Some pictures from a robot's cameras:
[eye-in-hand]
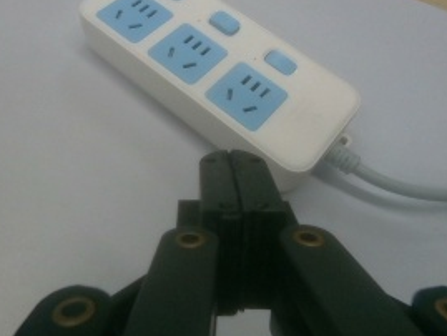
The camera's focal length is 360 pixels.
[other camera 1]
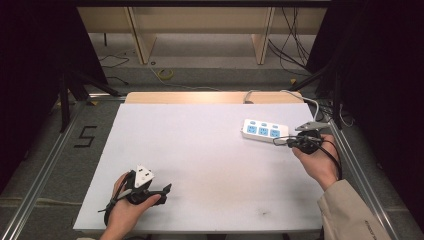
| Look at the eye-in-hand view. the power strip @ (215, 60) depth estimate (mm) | 201 |
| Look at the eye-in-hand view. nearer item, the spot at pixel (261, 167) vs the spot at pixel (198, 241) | spot at pixel (198, 241) |
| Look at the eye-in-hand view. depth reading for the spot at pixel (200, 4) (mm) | 219 |
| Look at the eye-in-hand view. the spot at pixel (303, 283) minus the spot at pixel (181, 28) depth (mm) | -144 |
